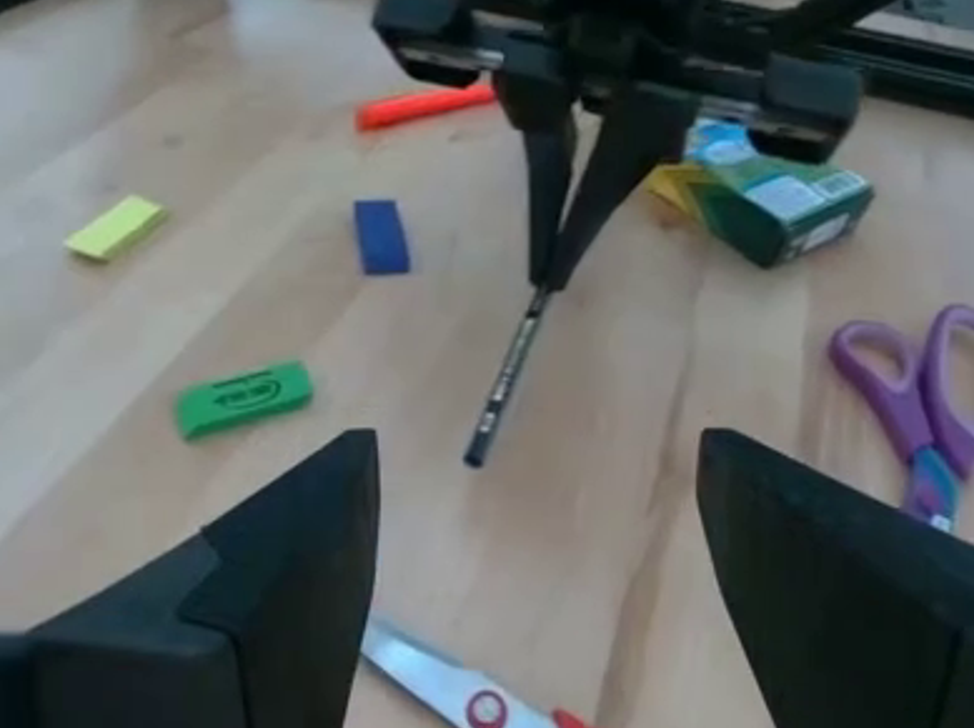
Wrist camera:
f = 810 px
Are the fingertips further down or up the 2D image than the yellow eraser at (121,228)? down
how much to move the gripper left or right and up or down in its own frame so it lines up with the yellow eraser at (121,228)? left 16.7 centimeters / down 2.7 centimeters
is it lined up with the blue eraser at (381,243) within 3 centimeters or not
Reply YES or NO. NO
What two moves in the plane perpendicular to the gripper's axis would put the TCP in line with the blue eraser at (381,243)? left 5.1 centimeters / down 3.6 centimeters
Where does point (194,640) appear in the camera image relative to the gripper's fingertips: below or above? below
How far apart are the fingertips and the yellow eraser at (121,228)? 31.0 centimeters
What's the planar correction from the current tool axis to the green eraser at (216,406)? left 10.1 centimeters / down 7.0 centimeters
